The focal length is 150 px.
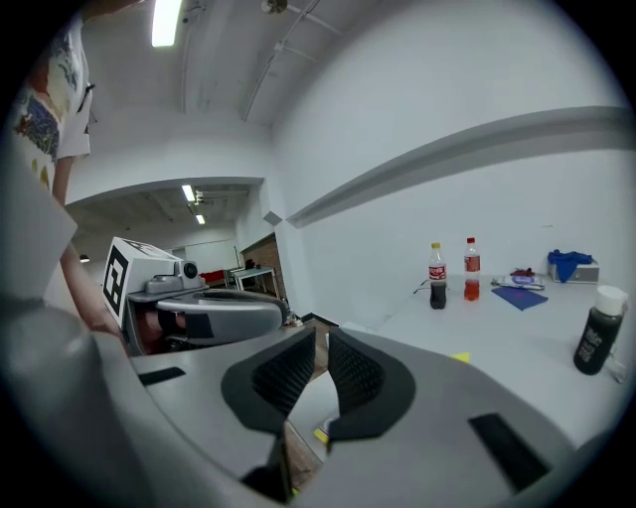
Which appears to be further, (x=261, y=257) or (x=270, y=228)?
(x=261, y=257)

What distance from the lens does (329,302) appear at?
177.9 centimetres

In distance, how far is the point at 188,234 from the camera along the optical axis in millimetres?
4832

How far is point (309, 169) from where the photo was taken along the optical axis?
137.9 cm

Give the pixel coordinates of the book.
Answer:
(458, 356)

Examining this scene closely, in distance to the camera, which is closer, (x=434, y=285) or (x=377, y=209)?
(x=434, y=285)

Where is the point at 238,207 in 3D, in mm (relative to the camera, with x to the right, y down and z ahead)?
(-2991, -1670, 4959)

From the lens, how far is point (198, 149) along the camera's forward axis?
138.5 centimetres

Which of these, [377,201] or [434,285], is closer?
[434,285]

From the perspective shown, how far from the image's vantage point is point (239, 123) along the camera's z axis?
5.418 ft

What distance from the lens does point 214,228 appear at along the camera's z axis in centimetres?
534.0

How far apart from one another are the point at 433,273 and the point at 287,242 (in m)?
1.782

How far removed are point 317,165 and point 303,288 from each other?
1.565 m

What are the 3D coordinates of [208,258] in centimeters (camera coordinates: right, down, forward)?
(-448.9, 19.5, 522.3)

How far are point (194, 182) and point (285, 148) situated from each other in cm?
128.1

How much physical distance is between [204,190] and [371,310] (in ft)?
13.774

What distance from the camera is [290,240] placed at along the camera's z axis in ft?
6.657

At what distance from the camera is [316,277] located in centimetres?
189.8
